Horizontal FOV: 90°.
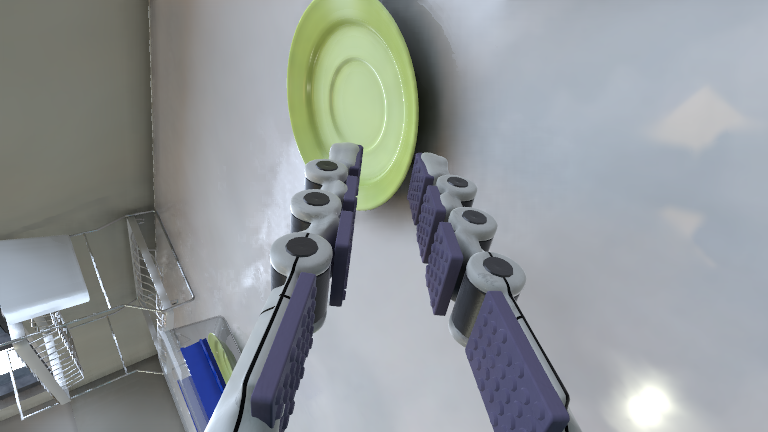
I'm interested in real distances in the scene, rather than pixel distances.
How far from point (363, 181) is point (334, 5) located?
0.339ft

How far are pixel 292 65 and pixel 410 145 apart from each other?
12.1 centimetres

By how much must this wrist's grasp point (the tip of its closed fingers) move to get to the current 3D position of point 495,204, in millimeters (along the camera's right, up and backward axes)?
(54, -3, -40)

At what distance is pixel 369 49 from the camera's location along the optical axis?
218 millimetres

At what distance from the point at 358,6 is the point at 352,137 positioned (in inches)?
3.07

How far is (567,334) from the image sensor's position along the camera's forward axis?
178 mm

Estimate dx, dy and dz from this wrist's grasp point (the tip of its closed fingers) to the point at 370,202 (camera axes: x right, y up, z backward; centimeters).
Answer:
(-1.0, -0.1, -8.7)

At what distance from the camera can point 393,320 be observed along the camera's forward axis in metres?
0.280

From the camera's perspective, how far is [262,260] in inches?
17.60

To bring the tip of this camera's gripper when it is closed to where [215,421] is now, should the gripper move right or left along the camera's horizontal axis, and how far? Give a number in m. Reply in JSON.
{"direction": "left", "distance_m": 0.029}

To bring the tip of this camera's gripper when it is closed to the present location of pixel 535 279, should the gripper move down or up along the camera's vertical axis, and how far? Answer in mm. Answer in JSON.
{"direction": "down", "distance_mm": 39}

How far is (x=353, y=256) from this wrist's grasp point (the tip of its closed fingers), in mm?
156

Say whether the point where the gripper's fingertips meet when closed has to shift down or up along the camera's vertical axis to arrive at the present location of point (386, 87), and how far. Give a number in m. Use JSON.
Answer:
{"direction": "up", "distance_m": 0.064}

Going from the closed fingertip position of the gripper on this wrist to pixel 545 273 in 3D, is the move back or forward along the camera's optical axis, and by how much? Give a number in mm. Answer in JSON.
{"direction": "forward", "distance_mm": 29}

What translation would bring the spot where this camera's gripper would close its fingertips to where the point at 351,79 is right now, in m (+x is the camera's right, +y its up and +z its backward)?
(-0.022, 0.077, -0.091)

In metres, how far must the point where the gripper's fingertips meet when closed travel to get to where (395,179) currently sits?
0.067

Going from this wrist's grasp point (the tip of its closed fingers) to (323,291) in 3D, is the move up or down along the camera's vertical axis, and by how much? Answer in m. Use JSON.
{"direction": "down", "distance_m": 0.028}

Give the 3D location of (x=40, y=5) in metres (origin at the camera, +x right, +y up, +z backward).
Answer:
(-0.412, 0.253, -0.460)

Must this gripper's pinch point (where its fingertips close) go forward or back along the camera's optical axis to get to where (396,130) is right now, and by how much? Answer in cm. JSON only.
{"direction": "forward", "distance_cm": 6.8}

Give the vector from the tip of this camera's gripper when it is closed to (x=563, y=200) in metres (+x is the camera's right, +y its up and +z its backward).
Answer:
(0.075, -0.002, -0.014)
